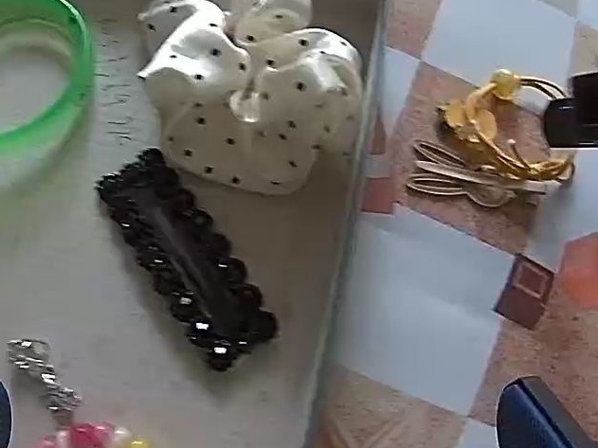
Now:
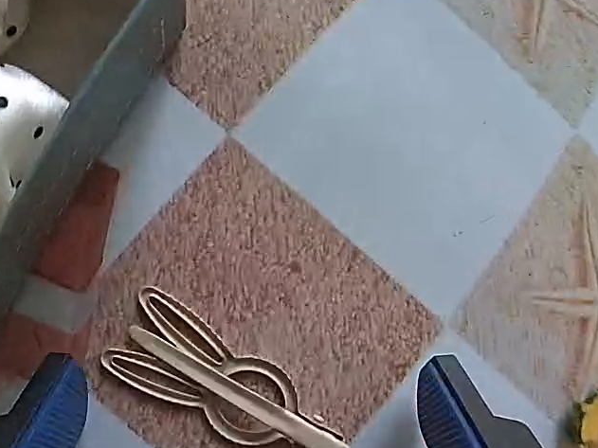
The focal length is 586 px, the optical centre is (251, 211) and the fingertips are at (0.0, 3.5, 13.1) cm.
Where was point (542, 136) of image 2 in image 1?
[561, 26]
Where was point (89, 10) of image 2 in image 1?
[331, 14]
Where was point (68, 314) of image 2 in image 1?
[377, 168]
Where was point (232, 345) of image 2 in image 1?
[468, 155]
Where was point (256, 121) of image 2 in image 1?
[429, 52]
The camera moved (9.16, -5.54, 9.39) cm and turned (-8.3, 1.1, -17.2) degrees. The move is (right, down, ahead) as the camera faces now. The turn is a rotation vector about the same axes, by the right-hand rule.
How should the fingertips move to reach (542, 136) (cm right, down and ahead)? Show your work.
Same point in image 1: (561, 26)
Lens distortion: too large to triangulate
Depth by eye ≈ 13.7 cm
Right of the camera ≈ 7.5 cm
Down from the camera ≈ -1.9 cm
Offset = (right, down, depth) - fingertips = (7.5, -1.9, 13.7) - (0.0, 3.5, 13.1) = (7.5, -5.4, 0.6) cm
Would the fingertips close on that exact spot? no
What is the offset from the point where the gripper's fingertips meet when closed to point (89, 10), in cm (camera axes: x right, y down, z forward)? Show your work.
Same point in image 1: (331, 14)
Lens distortion: too large to triangulate
Depth by eye ≈ 11.8 cm
Right of the camera ≈ -3.5 cm
Down from the camera ≈ -4.3 cm
Offset = (right, down, depth) - fingertips = (-3.5, -4.3, 11.8) - (0.0, 3.5, 13.1) = (-3.5, -7.8, -1.3) cm
Would the fingertips close on that exact spot? no
